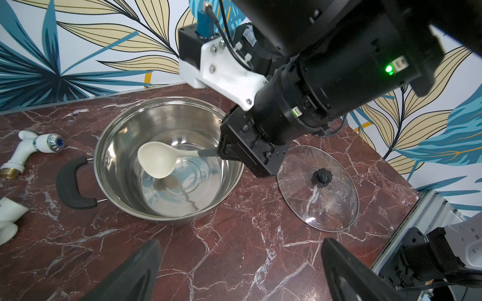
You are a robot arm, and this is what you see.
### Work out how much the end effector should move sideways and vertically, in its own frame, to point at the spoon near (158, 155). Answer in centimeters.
left: 17.3 cm / down: 8.2 cm

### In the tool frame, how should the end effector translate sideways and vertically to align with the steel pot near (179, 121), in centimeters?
left: 15.0 cm / down: 4.3 cm

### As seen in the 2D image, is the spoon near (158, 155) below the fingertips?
no

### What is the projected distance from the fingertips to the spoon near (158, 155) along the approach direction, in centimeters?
~25.1 cm

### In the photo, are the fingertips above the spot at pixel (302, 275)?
yes

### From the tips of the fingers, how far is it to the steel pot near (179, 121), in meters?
~0.374 m

